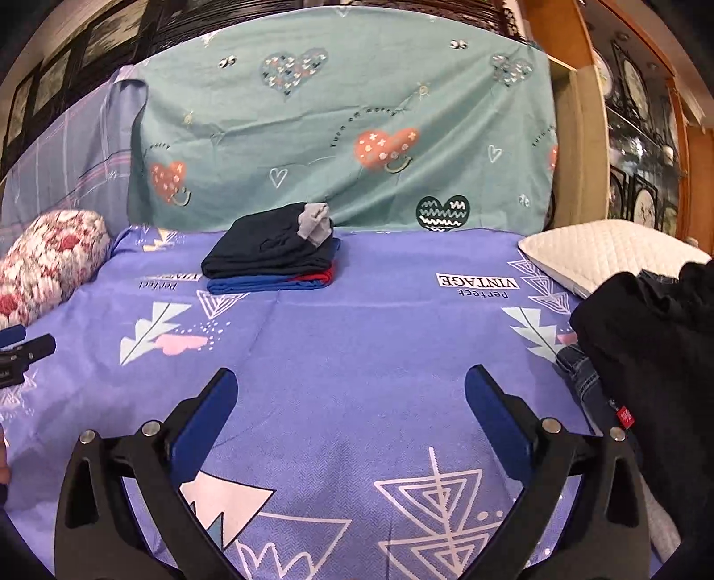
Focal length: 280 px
- Hey, which is nearer the camera, point column 389, row 265 or point column 283, row 205?
- Point column 389, row 265 is the nearer one.
- Does point column 474, row 268 fall at a range of less than 1000 mm from the camera? True or false?
- True
- For this image, determine the depth of point column 426, row 98. No need to be exact.
- Estimated at 533 mm.
- Guess how far point column 308, row 163 is from the lens. No need to be exact.
- The depth is 597 mm.
- If you stretched a string from point column 474, row 268 straight to point column 426, row 98, how long would it be? No need to be exact.
- Just about 431 mm.
- Say the depth of point column 548, row 442. No need to be exact.
- It's roughly 56 mm from the lens.
- What's the depth of point column 255, row 401 in this frame? No need to be exact.
- Looks like 245 mm.
- How far off is point column 255, row 401 from point column 389, row 265? No need to be exact.
- Straight line: 349 mm.
